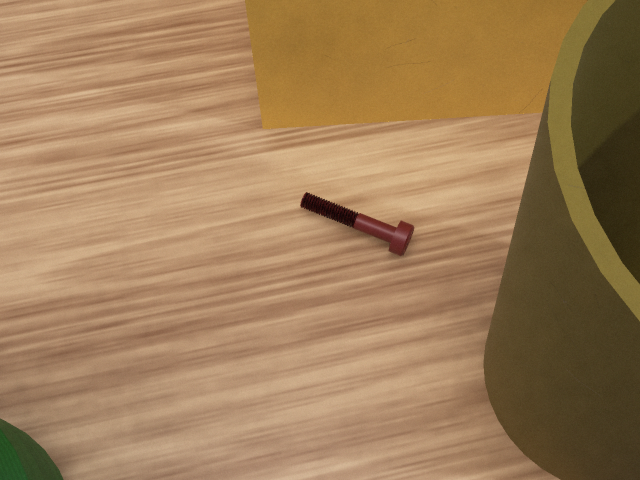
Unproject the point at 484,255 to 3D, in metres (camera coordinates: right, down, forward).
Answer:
(0.047, 0.004, 0.203)

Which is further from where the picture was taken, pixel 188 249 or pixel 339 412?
pixel 188 249

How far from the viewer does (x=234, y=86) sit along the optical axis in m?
0.23

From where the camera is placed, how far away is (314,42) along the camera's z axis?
18.9cm

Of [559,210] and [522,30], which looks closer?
[559,210]

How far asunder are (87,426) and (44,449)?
12 mm

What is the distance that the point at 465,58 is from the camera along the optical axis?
0.20 metres

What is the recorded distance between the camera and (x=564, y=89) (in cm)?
9.6

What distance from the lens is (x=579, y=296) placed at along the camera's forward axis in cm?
9.4

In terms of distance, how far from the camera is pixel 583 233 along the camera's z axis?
0.284 feet

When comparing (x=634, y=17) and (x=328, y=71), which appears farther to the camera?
(x=328, y=71)

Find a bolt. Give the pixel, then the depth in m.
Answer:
(362,222), 0.200 m

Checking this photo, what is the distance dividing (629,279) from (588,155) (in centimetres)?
6.7

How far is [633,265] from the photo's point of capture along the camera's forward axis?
0.613 feet

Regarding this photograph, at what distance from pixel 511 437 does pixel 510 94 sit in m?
0.10

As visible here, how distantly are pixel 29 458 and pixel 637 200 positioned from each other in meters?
0.15

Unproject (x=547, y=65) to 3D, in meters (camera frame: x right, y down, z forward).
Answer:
(0.065, -0.050, 0.204)

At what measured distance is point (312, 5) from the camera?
177 mm
